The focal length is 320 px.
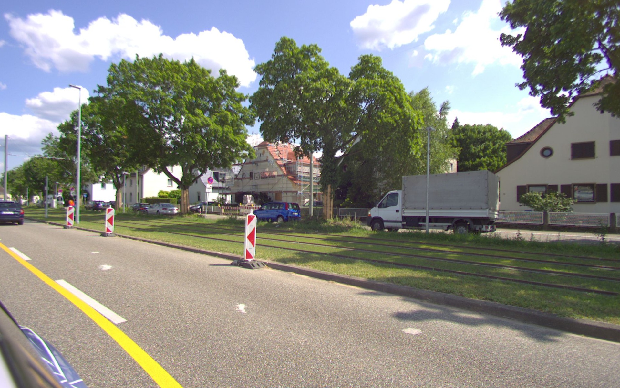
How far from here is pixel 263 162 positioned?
4180cm

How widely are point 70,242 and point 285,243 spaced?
25.2 ft

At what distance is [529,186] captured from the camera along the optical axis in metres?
23.8

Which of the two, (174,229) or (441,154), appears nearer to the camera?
(174,229)

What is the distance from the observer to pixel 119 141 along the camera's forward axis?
130 ft

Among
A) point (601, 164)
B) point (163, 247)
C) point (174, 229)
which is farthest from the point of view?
point (601, 164)

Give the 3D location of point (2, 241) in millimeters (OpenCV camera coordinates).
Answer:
(-10942, 1686, 11657)

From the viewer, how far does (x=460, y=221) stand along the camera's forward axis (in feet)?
49.0

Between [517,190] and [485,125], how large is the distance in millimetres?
20248

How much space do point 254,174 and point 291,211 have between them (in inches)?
896

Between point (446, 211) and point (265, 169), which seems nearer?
point (446, 211)

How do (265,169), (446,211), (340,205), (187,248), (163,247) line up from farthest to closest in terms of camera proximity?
(265,169)
(340,205)
(446,211)
(163,247)
(187,248)

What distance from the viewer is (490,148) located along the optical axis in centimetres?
4010

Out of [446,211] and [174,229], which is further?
[174,229]

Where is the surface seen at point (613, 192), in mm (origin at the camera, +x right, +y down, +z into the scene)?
(19850, -34, 20770)

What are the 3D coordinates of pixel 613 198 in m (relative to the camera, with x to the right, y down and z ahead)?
(19.85, 0.32, 20.77)

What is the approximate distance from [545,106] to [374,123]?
23.4 feet

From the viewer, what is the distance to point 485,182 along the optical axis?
1323 centimetres

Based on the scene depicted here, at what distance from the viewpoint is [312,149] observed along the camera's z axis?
20.6m

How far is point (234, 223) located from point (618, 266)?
18435mm

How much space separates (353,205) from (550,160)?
570 inches

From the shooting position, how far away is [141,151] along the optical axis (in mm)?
29094

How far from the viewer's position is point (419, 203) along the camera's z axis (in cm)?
1502
